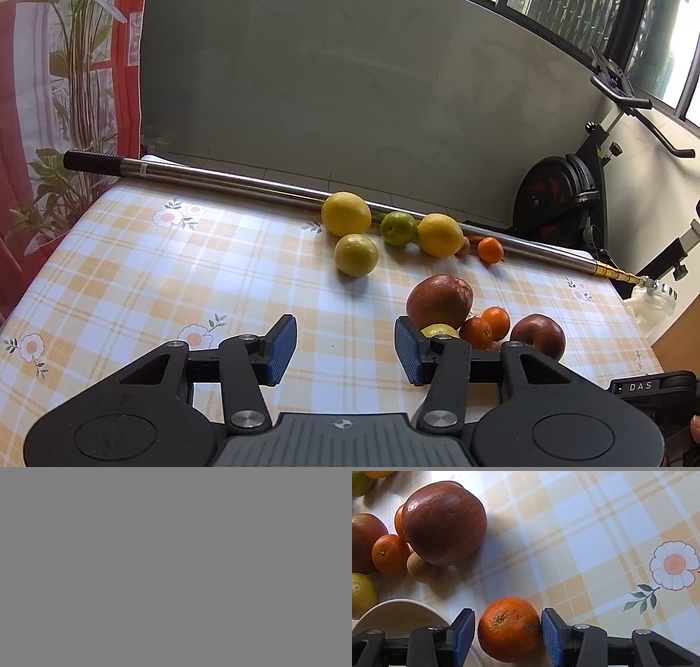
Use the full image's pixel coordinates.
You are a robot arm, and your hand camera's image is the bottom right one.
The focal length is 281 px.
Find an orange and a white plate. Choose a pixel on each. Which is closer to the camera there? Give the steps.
Orange: pixel (509, 629), depth ~ 13.3 cm
White plate: pixel (398, 615), depth ~ 21.8 cm
Compare the depths: 13.3 < 21.8
Closer: orange
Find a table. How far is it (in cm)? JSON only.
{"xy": [619, 485], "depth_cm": 17.9}
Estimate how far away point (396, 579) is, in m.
0.263
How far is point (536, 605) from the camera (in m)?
0.181
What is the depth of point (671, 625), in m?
0.133
